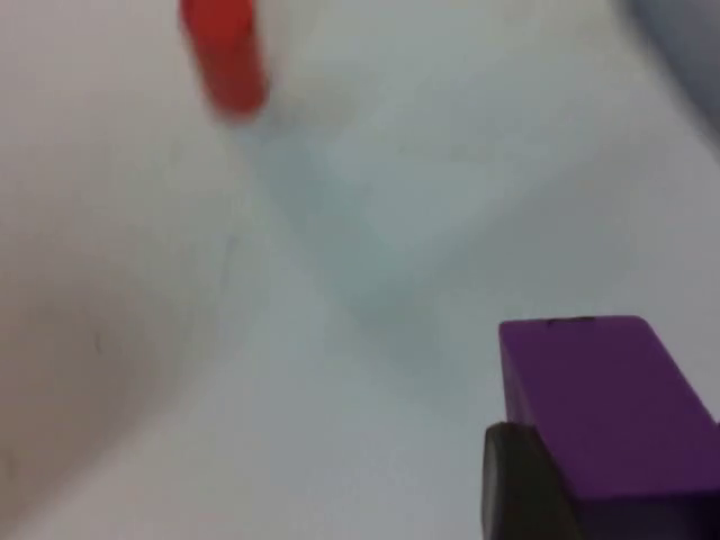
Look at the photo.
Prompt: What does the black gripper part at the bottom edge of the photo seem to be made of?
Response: It seems to be made of dark plastic or rubber.

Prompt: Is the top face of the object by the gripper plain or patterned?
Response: It is plain, with a single solid color across it.

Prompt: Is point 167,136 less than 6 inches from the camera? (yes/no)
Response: no

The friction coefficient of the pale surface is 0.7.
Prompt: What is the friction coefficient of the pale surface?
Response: 0.7

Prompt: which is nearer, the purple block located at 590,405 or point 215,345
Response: the purple block located at 590,405

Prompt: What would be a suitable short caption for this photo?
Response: Gripper with a purple block above a pale surface

